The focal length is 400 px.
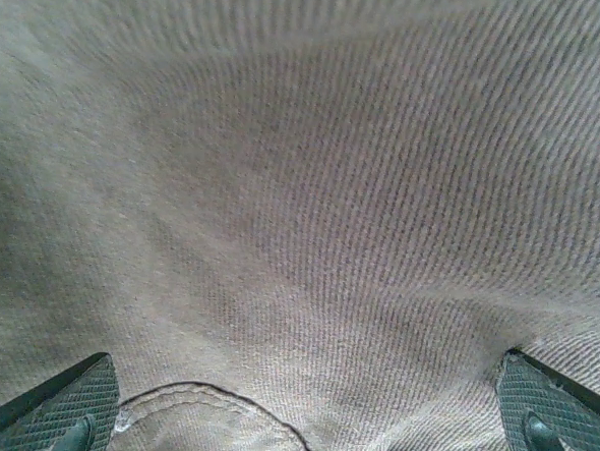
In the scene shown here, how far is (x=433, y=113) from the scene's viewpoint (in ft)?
0.223

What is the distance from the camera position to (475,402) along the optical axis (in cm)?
11.6

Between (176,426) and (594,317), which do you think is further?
(176,426)

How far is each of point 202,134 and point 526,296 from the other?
0.256ft

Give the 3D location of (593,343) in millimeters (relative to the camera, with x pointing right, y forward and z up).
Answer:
(70, 92, -28)

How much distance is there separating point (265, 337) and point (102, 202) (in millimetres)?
58

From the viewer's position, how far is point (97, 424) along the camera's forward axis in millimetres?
86

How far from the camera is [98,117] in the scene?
83mm

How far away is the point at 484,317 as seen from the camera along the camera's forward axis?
9.5cm

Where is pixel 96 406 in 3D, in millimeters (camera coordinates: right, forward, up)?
(-45, 85, -40)

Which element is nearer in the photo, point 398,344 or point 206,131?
point 206,131

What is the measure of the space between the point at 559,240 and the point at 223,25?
0.074 meters

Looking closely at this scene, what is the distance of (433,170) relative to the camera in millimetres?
74

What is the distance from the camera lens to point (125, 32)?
0.070 meters

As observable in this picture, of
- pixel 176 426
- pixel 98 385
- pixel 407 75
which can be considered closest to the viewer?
pixel 407 75

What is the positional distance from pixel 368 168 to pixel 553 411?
0.057 meters

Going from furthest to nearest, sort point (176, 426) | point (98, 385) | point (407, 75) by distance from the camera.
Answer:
point (176, 426) → point (98, 385) → point (407, 75)

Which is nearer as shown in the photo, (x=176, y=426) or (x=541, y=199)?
(x=541, y=199)

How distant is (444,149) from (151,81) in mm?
56

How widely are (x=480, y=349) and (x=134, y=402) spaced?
0.135 m

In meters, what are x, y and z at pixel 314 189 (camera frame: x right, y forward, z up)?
(0.003, 0.083, 0.007)

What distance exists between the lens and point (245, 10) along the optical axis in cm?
6.4

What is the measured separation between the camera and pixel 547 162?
2.71 inches
